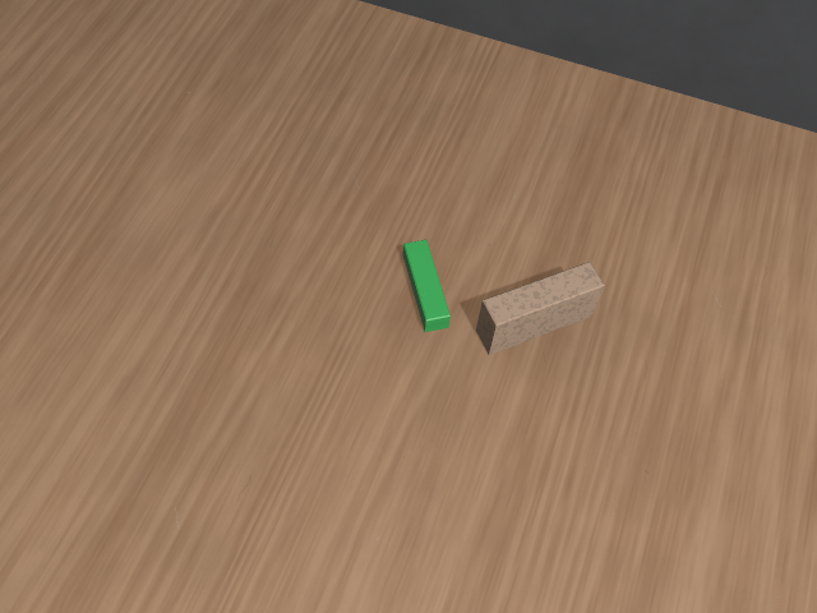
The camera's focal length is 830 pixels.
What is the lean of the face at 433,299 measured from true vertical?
Approximately 90°

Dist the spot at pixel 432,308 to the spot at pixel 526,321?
Approximately 0.057 meters

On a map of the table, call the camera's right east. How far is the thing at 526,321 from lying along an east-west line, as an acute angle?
Approximately 23°

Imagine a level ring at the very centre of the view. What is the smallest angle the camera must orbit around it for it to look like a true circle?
Approximately 30°

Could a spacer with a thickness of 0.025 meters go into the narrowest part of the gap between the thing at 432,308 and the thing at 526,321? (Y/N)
N

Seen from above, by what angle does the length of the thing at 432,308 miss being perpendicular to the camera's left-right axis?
Approximately 17°

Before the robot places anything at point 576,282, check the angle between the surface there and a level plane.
Approximately 0°

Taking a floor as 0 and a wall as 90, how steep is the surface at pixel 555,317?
Approximately 90°

